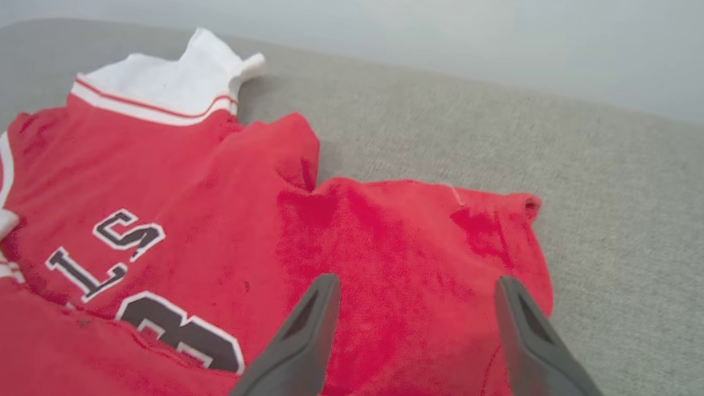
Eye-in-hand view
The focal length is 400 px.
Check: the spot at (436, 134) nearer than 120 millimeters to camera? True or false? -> false
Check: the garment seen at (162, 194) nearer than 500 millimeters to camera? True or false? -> true
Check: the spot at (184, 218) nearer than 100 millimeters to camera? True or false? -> false
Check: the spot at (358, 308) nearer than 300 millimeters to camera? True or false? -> true
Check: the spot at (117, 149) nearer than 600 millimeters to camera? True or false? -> true
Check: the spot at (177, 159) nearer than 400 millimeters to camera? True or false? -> true
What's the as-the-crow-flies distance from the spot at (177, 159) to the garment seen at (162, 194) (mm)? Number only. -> 30
